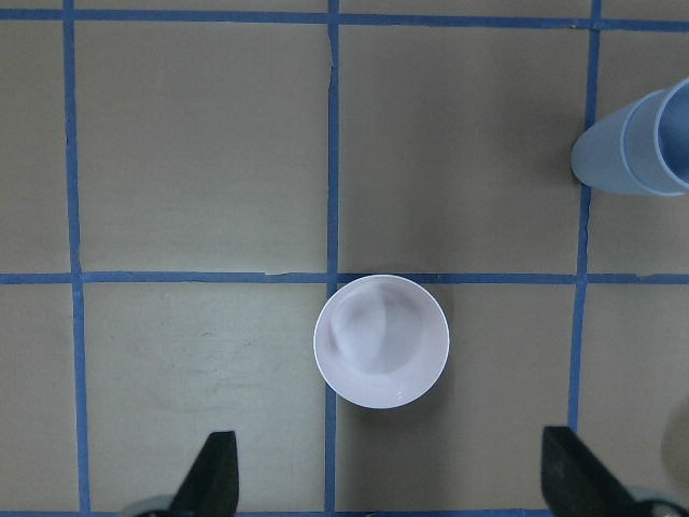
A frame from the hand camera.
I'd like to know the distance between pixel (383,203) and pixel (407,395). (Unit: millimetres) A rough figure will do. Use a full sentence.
The distance of pixel (383,203) from pixel (407,395) is about 177 mm.
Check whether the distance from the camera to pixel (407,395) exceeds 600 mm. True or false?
False
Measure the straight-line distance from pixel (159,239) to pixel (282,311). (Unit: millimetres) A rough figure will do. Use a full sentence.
Measured point to point, pixel (159,239) and pixel (282,311) are 133 mm apart.
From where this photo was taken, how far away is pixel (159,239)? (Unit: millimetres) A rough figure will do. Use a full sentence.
Judging by eye, pixel (159,239) is 467 mm from the camera.
